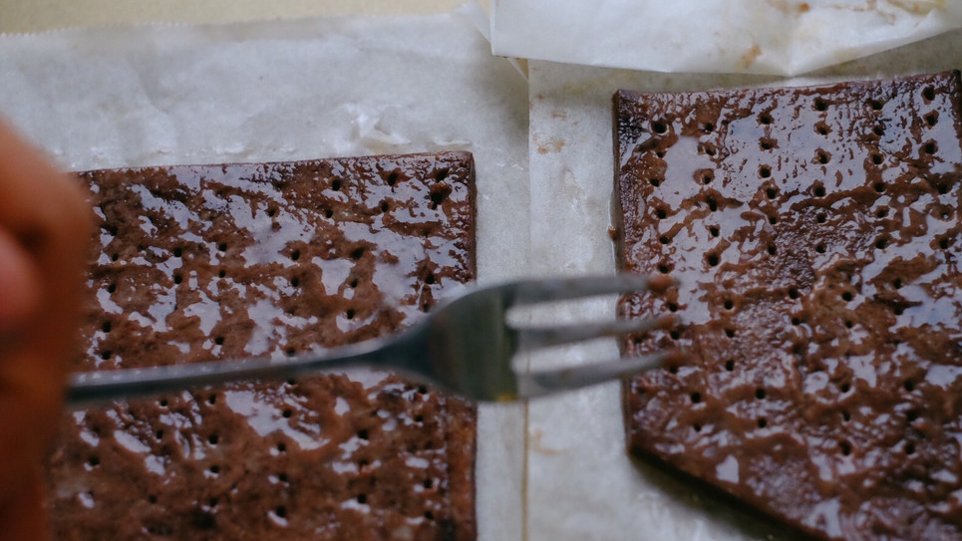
Input: Q: distance between the fork handle near (x=230, y=373) and the baked chocolate dough near (x=833, y=326)? Round it.
Output: 15 cm.
Input: Which of the metal fork and the baked chocolate dough near (x=833, y=326) is at the front, depth-wise?
Output: The metal fork.
Input: Estimate the physical length of the fork tine near (x=576, y=287) from the picture. Round it.
Output: 3 cm.
